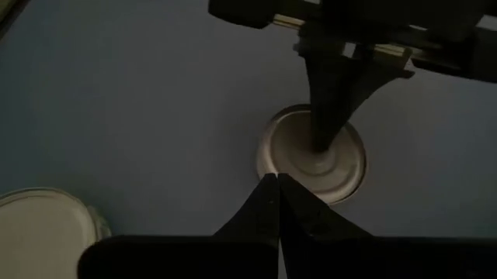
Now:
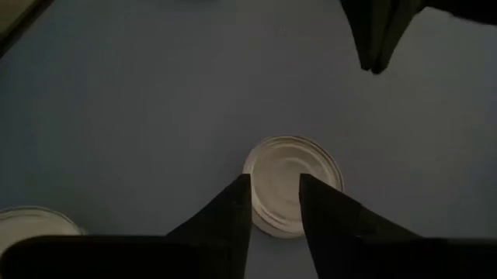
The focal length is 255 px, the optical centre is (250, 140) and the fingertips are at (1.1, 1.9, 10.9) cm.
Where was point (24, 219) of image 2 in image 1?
[34, 200]
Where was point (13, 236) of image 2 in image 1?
[26, 217]
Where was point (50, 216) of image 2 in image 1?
[60, 197]
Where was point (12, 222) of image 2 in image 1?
[23, 204]
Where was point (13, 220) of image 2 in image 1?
[22, 201]
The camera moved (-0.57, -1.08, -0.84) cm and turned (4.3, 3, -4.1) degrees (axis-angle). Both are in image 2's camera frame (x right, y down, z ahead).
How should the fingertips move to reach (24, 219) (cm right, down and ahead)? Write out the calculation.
In image 1: (34, 200)
Lens distortion: small
Corrected for the turn = (34, 200) rotated by (-4.3, -3, 4.1) degrees = (1, 207)
Shift in x = 1 − 24 = -23 px
Pixels from centre = 1 − 250 = -249 px
Depth = (focal length × move right − pixels from centre × move ahead) ÷ shift = (255 × (-0.57) − (-249) × (-0.84)) ÷ (-23) = (-145.35 − 209.16) ÷ (-23) = -354.51 ÷ (-23) = 15.4 cm
Right of the camera ≈ -13.9 cm
Down from the camera ≈ 4.8 cm
Offset = (right, down, depth) − fingertips = (-13.9, 4.8, 15.4) − (1.1, 1.9, 10.9) = (-15.0, 2.9, 4.5) cm
Between the fingers? no
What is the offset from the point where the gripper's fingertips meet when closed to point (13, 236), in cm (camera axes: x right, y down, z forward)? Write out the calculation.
In image 1: (26, 217)
Lens distortion: small
Corrected for the turn = (26, 217) rotated by (-4.3, -3, 4.1) degrees = (-11, 225)
Shift in x = -11 − 13 = -24 px
Pixels from centre = -11 − 250 = -261 px
Depth = (focal length × move right − pixels from centre × move ahead) ÷ shift = (255 × (-0.57) − (-261) × (-0.84)) ÷ (-24) = (-145.35 − 219.24) ÷ (-24) = -364.59 ÷ (-24) = 15.2 cm
Right of the camera ≈ -14.3 cm
Down from the camera ≈ 5.8 cm
Offset = (right, down, depth) − fingertips = (-14.3, 5.8, 15.2) − (1.1, 1.9, 10.9) = (-15.4, 3.9, 4.3) cm
Between the fingers? no
